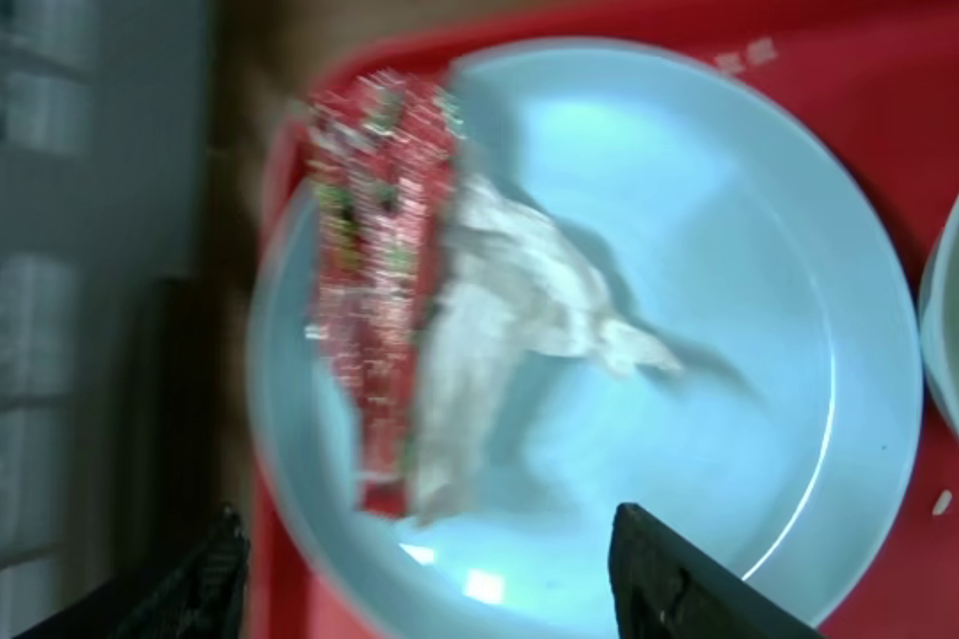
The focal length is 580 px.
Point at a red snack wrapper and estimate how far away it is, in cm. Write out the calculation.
Pixel: (384, 135)
Edges: (381, 73), (381, 513)
Span in the image = 513 - 73 = 440 px
Actual span ~ 13.8 cm
Depth = focal length * actual span / span in the image = 580 * 13.8 / 440 = 18.2 cm
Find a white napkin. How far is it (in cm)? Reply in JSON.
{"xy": [526, 295], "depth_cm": 17.2}
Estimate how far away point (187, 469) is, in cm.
24.7
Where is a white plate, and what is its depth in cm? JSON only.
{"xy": [691, 187], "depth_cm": 16.4}
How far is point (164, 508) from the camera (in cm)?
24.2
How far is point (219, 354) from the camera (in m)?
0.243
